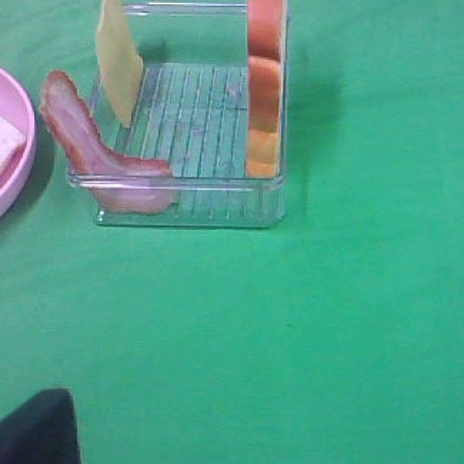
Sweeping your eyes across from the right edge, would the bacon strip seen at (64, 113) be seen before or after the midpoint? After.
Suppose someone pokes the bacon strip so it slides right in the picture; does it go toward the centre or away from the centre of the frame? Toward the centre.
